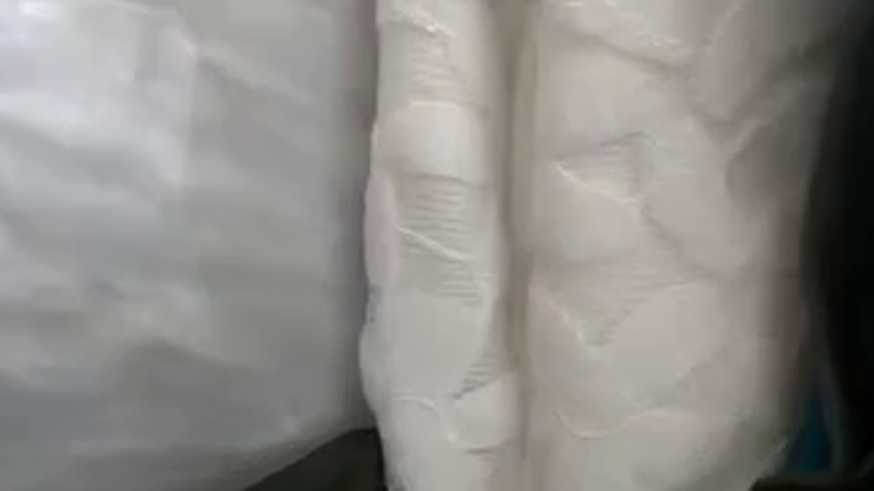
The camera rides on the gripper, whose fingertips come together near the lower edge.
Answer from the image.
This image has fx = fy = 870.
### wrist cam says up or down from the gripper axis for the white garment at 599,127?
up

### The white garment at 599,127, left or right of the fingertips, and how much in millimeters? Leave out the unit. Use signs: + is left.
+5

### how far away is the white garment at 599,127 from the camera in this shot
In millimeters, please. Leave out the unit.
95

